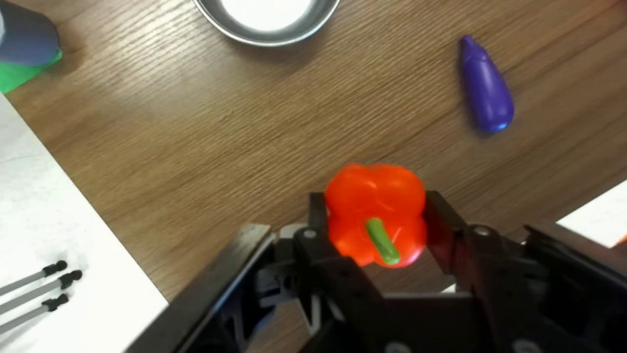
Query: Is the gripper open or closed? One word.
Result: Closed
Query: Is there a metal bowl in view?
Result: Yes, part of a shiny metal bowl is visible at the top.
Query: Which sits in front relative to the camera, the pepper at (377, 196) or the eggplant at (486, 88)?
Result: Looks like the pepper.
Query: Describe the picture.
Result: A black robot gripper holds a toy red pepper with a green stem above a brown wood-grain surface, with a purple toy eggplant and a metal bowl nearby.
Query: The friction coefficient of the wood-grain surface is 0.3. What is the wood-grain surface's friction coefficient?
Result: It is 0.3.
